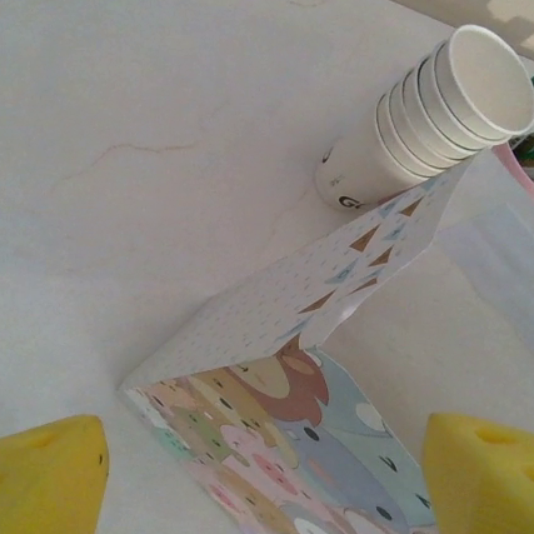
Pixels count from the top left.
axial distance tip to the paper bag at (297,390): 4.6 centimeters
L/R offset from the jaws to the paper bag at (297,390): right: 1.0 centimeters
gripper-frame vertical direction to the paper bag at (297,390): down
